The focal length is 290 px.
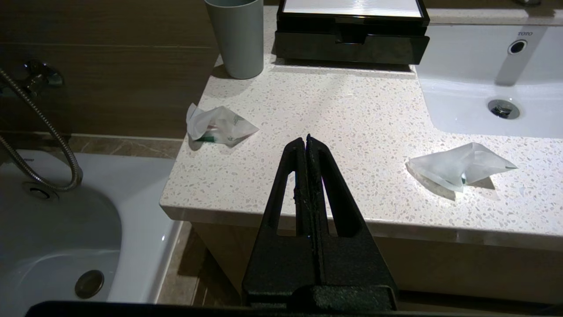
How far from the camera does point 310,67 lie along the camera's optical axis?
0.441m

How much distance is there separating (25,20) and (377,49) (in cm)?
59.2

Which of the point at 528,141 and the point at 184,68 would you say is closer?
the point at 528,141

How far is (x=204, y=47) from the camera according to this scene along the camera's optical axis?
0.495 meters

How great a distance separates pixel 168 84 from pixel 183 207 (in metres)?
0.358

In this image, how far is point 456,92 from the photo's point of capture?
602 mm

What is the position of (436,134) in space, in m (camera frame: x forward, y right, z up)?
(0.350, 0.194, 0.034)

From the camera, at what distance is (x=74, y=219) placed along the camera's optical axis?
0.777m

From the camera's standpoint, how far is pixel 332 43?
407mm

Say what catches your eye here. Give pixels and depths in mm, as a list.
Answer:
- off-white counter (352, 114): 376 mm

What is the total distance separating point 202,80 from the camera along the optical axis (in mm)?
557

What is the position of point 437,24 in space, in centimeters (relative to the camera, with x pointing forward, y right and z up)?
(53.0, 29.6, 26.0)

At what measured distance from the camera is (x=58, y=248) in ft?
2.974

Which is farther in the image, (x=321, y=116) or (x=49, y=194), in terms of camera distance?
(x=49, y=194)

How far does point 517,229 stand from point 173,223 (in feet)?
1.729

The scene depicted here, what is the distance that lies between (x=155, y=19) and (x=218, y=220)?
1.175 feet

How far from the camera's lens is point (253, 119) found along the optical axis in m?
0.377

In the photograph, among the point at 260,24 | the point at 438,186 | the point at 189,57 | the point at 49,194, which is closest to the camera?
the point at 438,186
